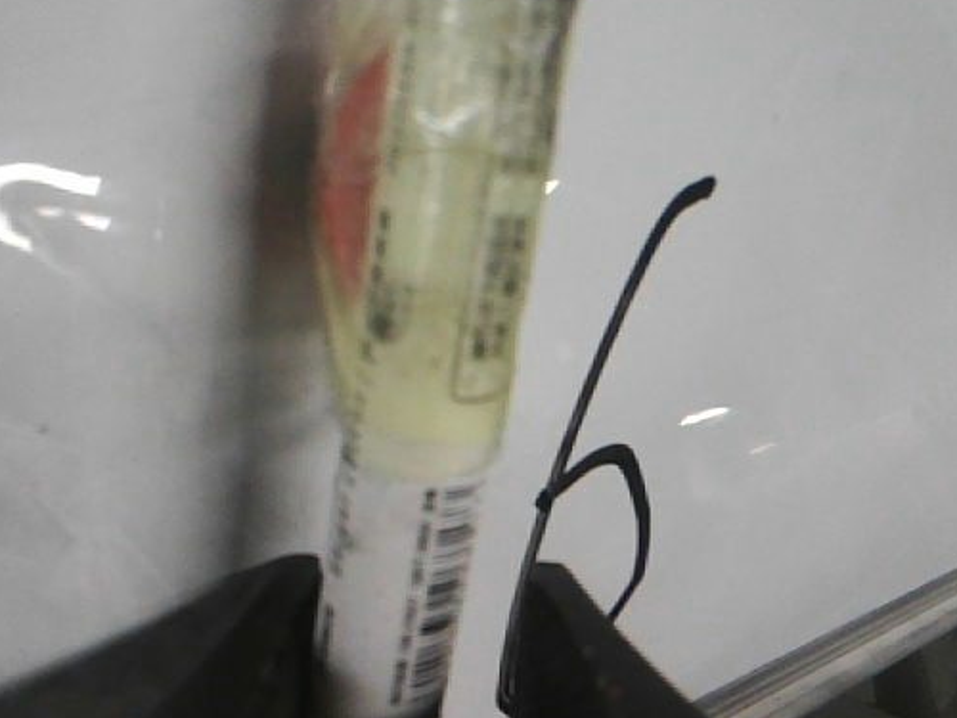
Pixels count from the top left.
measured fingertip distance to the whiteboard at (x=69, y=404) ... 5 centimetres
gripper centering move for the marker ... right 0 centimetres, up 7 centimetres
